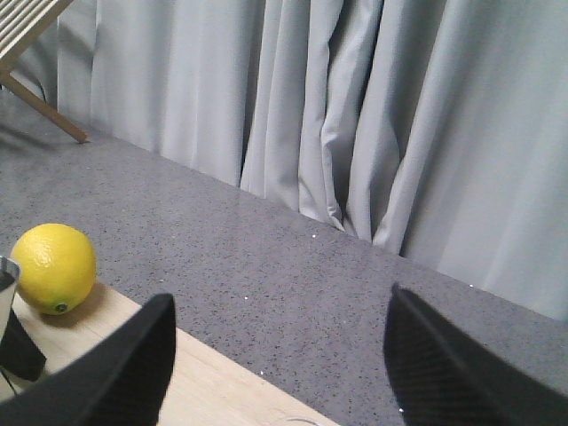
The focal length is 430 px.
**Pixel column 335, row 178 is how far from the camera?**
62.3 cm.

